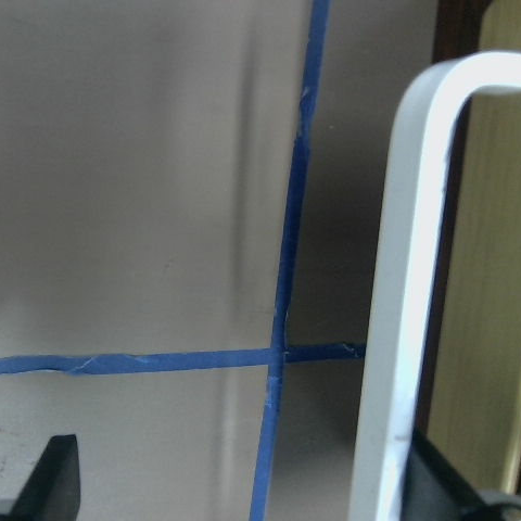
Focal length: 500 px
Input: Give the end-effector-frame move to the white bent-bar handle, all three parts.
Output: 5.5 cm to the right, 10.4 cm up, 1.0 cm back.
